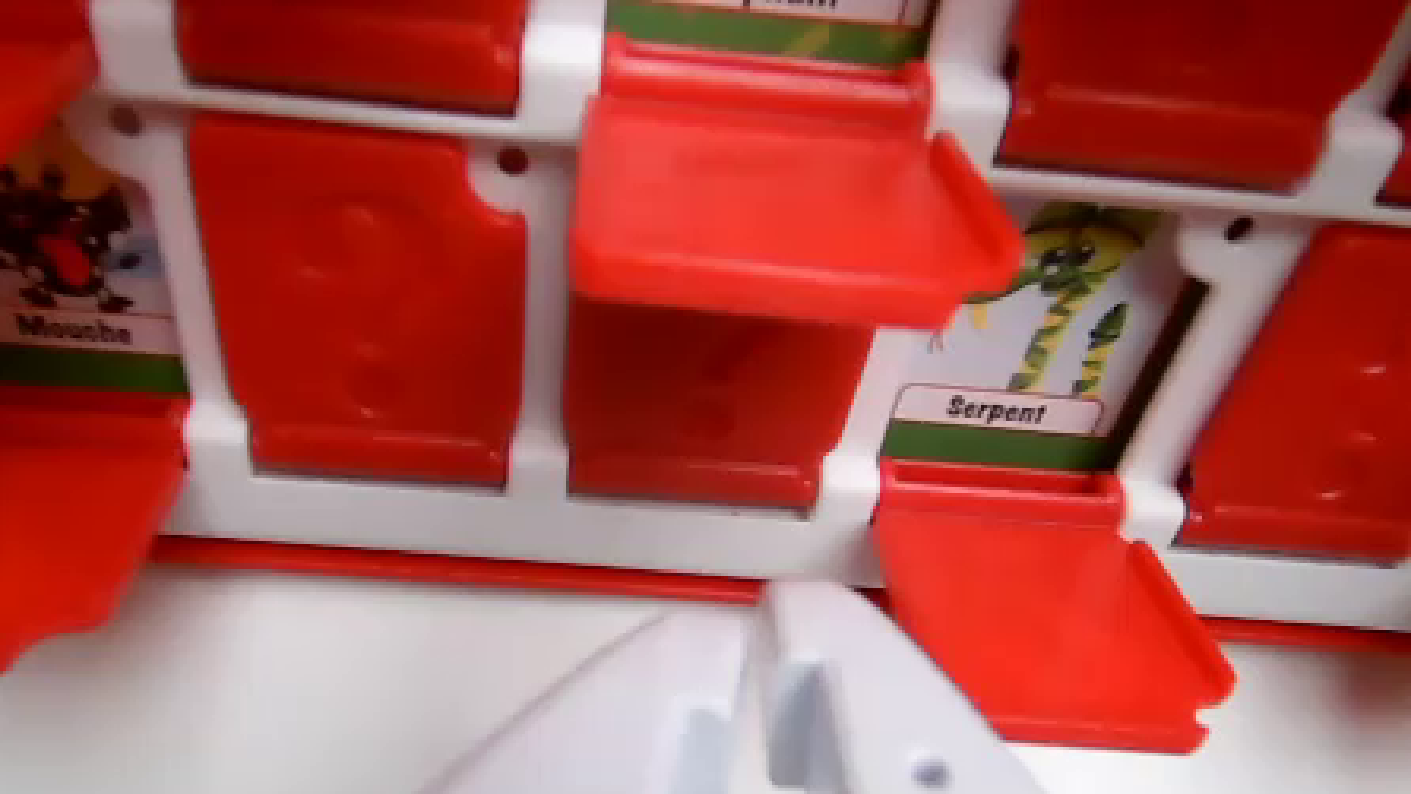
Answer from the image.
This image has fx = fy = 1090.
Would you mind estimating how wide the red board at column 368, row 279 is, in centimeters? No need to be exact.
Answer: 3 cm
Depth reading at the red board at column 368, row 279?
Options: 10 cm | 38 cm | 19 cm
Answer: 10 cm
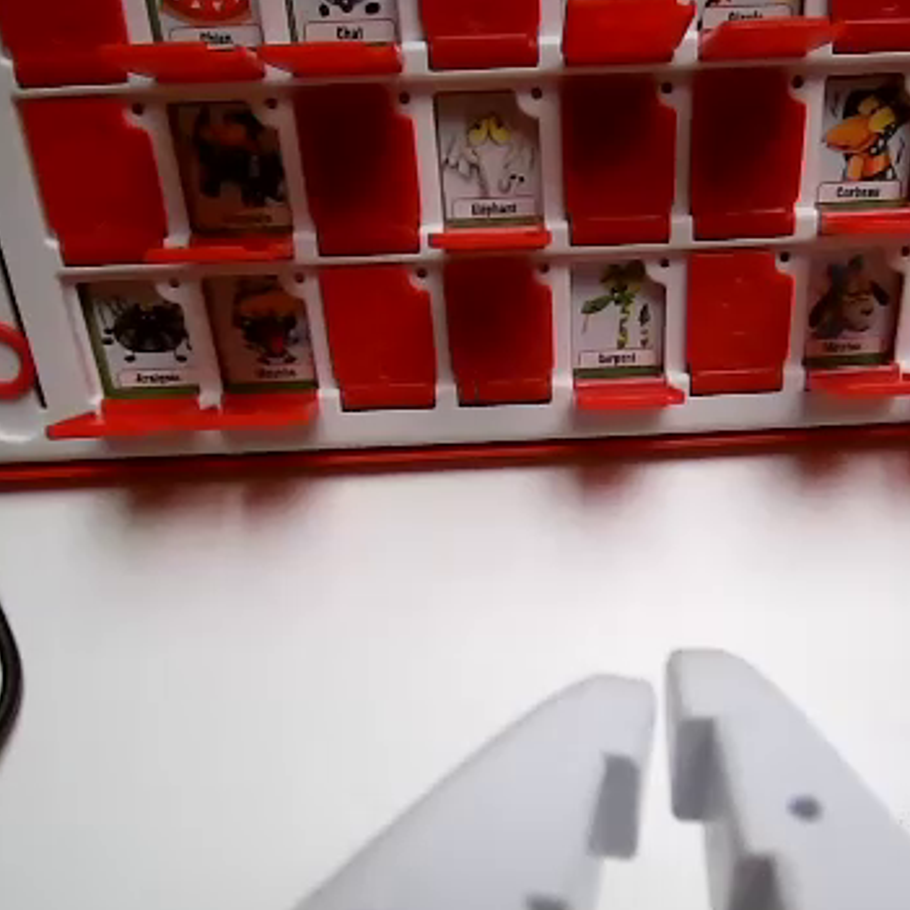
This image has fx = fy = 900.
Depth reading at the red board at column 94, row 156?
Options: 30 cm | 21 cm
Answer: 21 cm
